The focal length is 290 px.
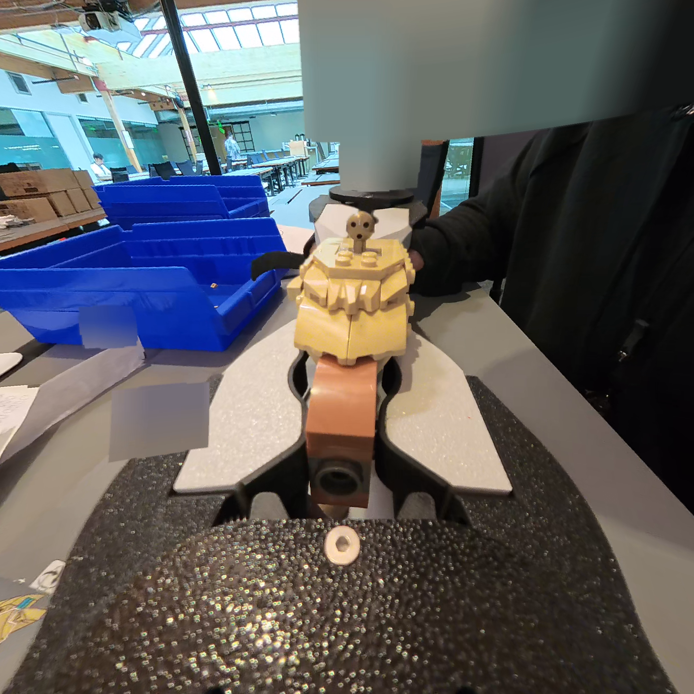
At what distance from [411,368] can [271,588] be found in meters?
0.068

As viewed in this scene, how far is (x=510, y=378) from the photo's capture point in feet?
0.858

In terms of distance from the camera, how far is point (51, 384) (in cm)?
24.5

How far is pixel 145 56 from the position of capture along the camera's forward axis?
195.56 inches

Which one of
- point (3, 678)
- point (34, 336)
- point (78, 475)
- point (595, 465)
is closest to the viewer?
point (3, 678)

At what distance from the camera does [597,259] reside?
22.9 cm

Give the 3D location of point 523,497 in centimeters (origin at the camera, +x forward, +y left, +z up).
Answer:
(6.0, -3.6, -3.1)

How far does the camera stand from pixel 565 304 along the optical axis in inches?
10.43

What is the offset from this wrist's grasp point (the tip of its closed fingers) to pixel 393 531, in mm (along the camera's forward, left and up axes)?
(-92, -9, -43)

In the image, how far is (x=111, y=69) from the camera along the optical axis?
4.980 metres

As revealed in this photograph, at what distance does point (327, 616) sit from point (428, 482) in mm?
32

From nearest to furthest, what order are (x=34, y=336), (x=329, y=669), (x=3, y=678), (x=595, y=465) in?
(x=329, y=669) → (x=3, y=678) → (x=595, y=465) → (x=34, y=336)

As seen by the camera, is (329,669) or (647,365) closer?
(329,669)

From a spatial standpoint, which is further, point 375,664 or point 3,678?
point 3,678

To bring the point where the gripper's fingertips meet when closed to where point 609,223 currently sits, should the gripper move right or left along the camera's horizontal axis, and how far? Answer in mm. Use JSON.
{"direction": "right", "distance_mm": 198}

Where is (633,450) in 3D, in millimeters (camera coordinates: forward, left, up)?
(209, -206, -74)

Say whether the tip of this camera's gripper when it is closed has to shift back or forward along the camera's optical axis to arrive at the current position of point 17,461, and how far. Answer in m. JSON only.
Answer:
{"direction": "forward", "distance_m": 0.081}

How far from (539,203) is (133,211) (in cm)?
73.6

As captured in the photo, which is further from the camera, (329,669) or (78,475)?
(78,475)

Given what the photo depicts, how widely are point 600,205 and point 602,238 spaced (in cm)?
2.5

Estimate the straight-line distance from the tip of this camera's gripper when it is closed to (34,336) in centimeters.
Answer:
45.2

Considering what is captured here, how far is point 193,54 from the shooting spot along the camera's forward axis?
196.80 inches

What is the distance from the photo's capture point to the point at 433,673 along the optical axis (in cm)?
3.7

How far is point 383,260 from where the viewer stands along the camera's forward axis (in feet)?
0.300

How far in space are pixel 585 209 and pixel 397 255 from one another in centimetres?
24.2

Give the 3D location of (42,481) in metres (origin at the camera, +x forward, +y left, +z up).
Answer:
(0.208, 0.218, -0.096)

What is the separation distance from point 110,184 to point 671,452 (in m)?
0.911
